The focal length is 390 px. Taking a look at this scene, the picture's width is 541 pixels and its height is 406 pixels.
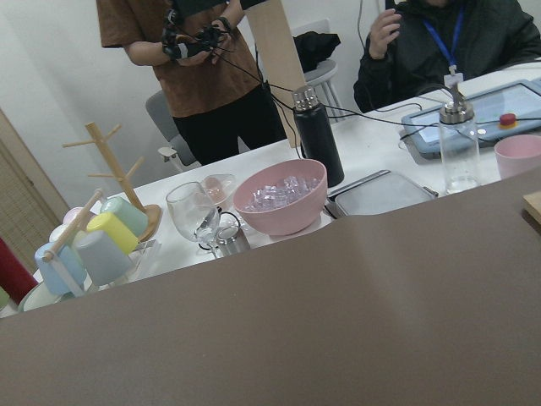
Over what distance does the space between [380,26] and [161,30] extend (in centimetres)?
73.8

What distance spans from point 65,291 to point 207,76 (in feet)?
3.067

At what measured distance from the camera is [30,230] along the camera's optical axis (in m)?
1.755

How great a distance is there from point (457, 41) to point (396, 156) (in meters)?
0.645

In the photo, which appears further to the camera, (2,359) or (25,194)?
(25,194)

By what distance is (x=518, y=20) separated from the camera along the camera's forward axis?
1244 millimetres

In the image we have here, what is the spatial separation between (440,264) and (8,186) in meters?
1.842

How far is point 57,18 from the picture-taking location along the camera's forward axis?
7.231ft

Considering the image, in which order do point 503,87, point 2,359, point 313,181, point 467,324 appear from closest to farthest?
point 467,324 → point 2,359 → point 313,181 → point 503,87

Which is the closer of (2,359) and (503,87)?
(2,359)

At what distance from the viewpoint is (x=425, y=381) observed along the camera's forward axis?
34.6cm

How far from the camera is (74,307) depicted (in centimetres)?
64.2

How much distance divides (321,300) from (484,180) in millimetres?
438

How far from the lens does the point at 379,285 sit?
0.457 metres

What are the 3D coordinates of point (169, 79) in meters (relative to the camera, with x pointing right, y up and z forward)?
(-0.369, 0.459, 1.430)

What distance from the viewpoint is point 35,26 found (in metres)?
2.219

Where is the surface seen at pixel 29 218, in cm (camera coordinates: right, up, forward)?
(-109.1, -6.1, 177.1)

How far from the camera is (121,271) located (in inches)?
28.67

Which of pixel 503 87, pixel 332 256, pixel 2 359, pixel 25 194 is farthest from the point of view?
pixel 25 194

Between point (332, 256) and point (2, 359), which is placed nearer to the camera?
point (332, 256)

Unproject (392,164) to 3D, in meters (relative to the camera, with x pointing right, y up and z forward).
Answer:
(0.274, 0.092, 0.885)

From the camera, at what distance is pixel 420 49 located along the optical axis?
1.317 meters

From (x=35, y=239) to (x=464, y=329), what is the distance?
1.867m
